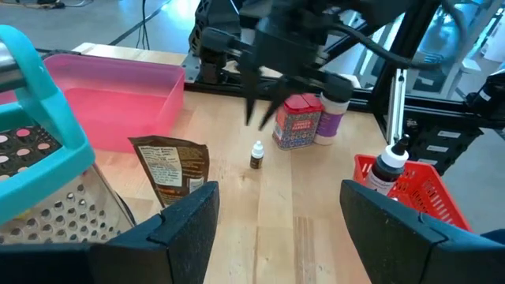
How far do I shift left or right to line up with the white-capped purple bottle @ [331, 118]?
From here, 11.5 cm to the right.
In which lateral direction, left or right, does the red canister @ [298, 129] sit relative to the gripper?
Right, no doubt.
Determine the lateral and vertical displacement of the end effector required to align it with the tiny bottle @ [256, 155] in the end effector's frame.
It's 0.8 cm to the left and 8.9 cm down.
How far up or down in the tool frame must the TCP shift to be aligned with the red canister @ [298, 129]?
It's 6.4 cm down.
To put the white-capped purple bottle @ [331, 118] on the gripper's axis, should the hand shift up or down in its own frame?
It's down in the gripper's frame.
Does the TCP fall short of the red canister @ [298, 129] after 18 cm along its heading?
Yes.
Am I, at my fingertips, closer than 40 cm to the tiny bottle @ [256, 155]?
Yes.
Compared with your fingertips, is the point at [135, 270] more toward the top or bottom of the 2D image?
The point at [135, 270] is nearer the bottom of the 2D image than the fingertips.
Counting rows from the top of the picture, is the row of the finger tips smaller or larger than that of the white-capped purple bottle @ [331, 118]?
The row number is larger for the finger tips.
